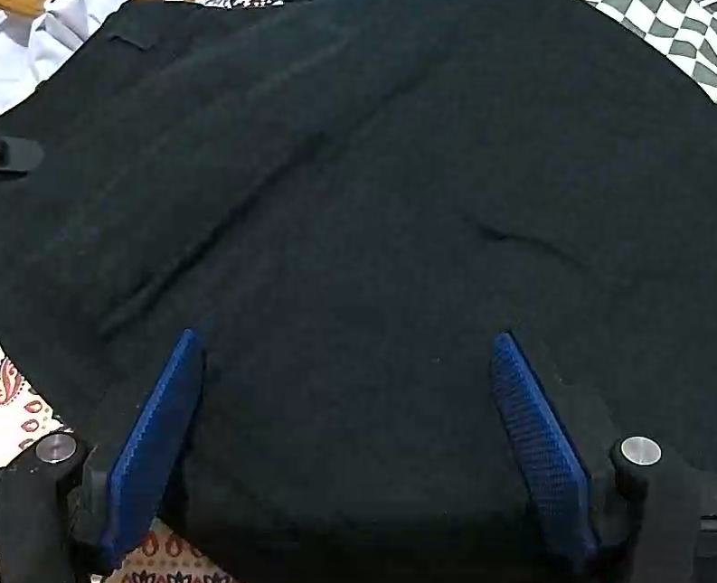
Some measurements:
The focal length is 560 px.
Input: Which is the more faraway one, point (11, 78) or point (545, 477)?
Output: Point (11, 78).
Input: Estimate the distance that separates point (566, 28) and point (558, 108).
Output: 4.8 cm.
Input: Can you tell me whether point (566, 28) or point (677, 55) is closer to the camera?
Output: Point (566, 28).
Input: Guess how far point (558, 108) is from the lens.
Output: 17.0 cm.
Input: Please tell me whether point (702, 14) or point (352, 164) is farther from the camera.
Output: Point (702, 14).
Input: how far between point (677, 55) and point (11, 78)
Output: 68.5 cm.
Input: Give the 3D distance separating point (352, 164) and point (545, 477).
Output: 11.2 cm.
